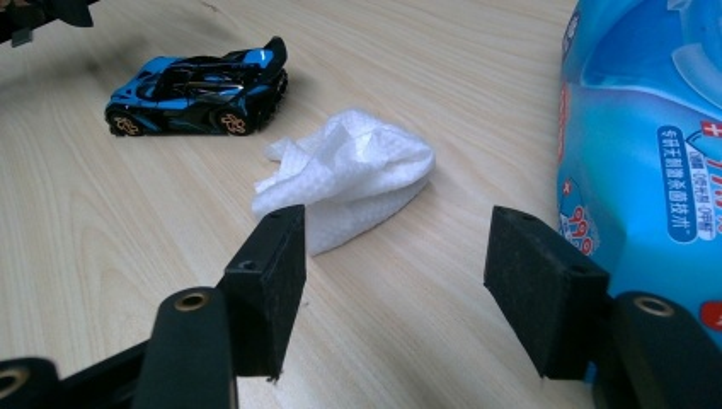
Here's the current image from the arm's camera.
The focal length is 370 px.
With only the camera's flash lighting them and equally reflective surfaces, which should I tell someone will look brighter, the car or the wipe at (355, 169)?
the wipe
Suppose the car gets carried past the wipe to its far side. Would it go left or right across the image?
right
Scanning this image right to left, as in Arabic, would you reach the car after or before the centre?
after
With a depth crop keeping only points farther than some threshold, which of the wipe or the car could be kept while the other is removed?
the car
